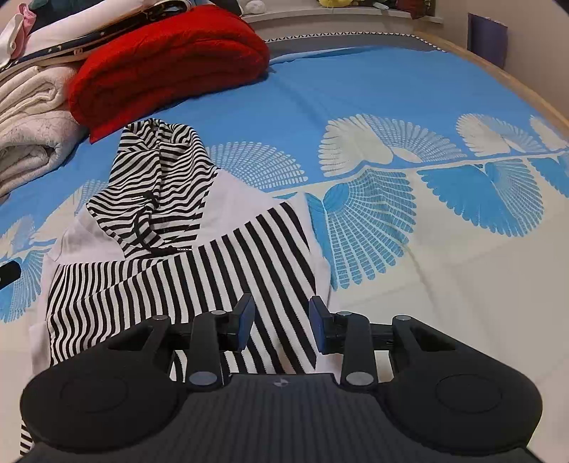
Query: Is it the bed located at x=373, y=82 or point x=125, y=214 that's farther from the camera?
(a) point x=125, y=214
(b) the bed located at x=373, y=82
Result: b
Query: Is point x=421, y=406 nearer than 4 in to the camera or not?
(a) No
(b) Yes
Result: b
Query: Quick one: point x=116, y=90 nearer the lens than point x=188, y=175?
(a) No
(b) Yes
Result: a
Query: In the actual world, point x=421, y=406 is how far from the bed located at x=373, y=82?
(a) 27.6 in
(b) 41.5 in
(c) 18.4 in
Result: a
Query: Where along the depth axis is point x=195, y=147, counting from the camera?
(a) 17.0 in
(b) 2.7 in
(c) 9.2 in
(d) 5.0 in
Result: a
